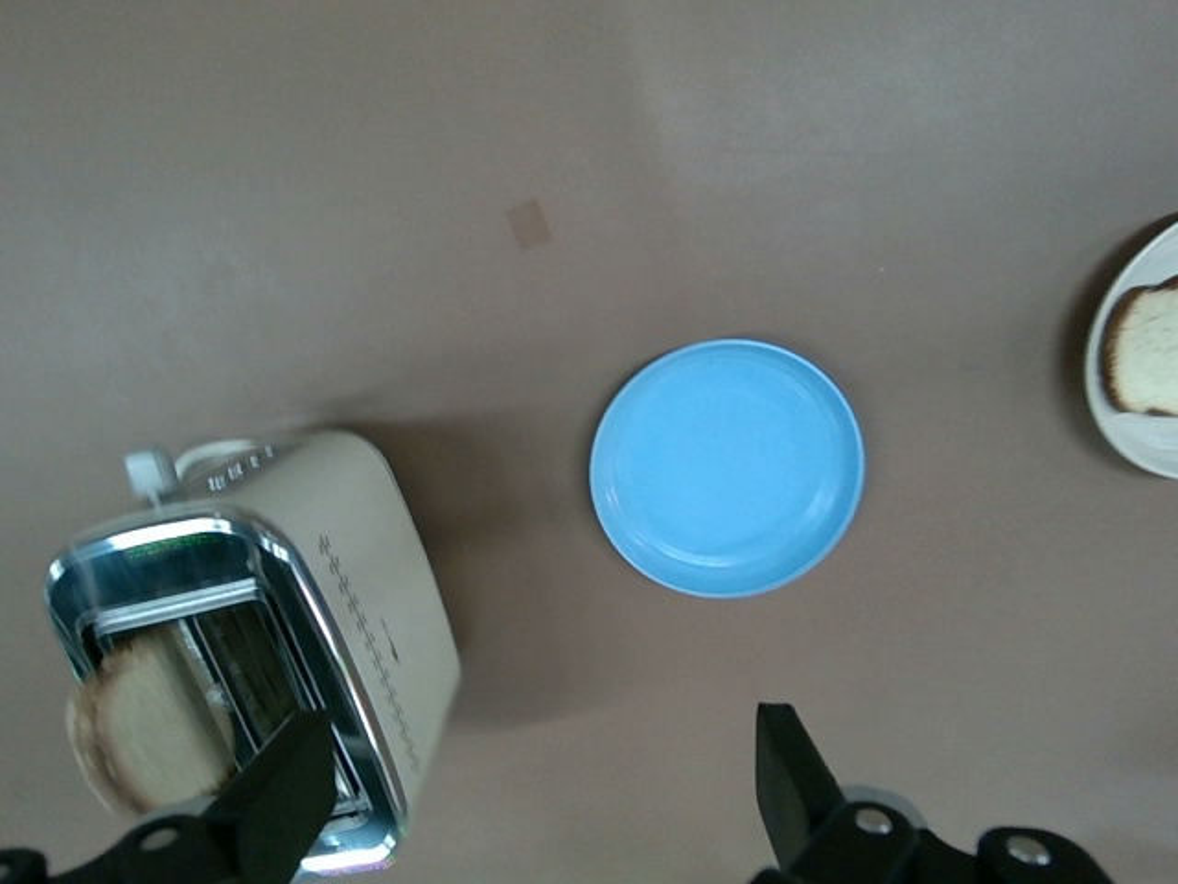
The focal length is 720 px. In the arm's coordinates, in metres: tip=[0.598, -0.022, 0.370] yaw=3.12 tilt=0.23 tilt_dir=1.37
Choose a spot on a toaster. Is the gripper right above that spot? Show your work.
Toaster: pixel (369, 608)
Spot straight below the gripper: (600, 376)
Gap right in the picture ~ -0.140 m
Gap up in the picture ~ -0.115 m
Picture right, in the arm's axes = (cos(yaw), sin(yaw)) = (cos(3.12), sin(3.12)) = (-1.000, 0.022)
Picture up, in the arm's axes = (-sin(yaw), cos(yaw)) = (-0.022, -1.000)
Move = gap right * picture right + gap up * picture up = -0.140 * (-1.000, 0.022) + (-0.115) * (-0.022, -1.000) = (0.143, 0.112) m
New position = tip + move = (0.598, -0.022) + (0.143, 0.112) = (0.741, 0.090) m
Length of the move = sqrt(0.143**2 + 0.112**2) = 0.182 m
Lined up (within 0.02 m)? 0.182 >= 0.02, so no
